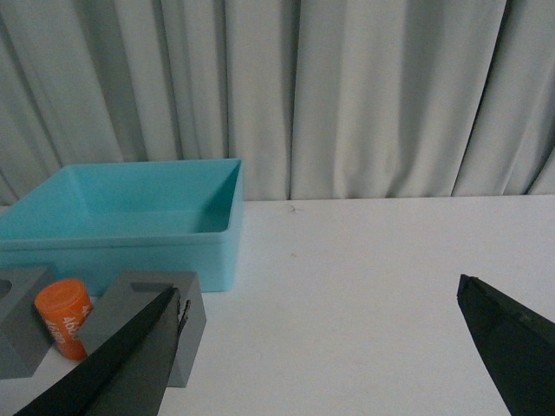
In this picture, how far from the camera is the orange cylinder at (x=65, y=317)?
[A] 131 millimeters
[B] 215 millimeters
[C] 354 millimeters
C
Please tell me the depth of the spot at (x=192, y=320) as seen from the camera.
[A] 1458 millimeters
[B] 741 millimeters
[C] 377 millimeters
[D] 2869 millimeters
C
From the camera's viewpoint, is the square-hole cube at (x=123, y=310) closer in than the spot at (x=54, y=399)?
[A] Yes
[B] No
B
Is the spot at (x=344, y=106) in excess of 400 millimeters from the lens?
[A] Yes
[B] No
A
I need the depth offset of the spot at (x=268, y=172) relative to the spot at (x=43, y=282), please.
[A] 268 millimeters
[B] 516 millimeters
A
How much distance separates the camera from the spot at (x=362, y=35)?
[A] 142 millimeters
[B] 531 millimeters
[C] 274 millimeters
B
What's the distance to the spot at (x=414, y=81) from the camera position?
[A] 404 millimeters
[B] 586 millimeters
B
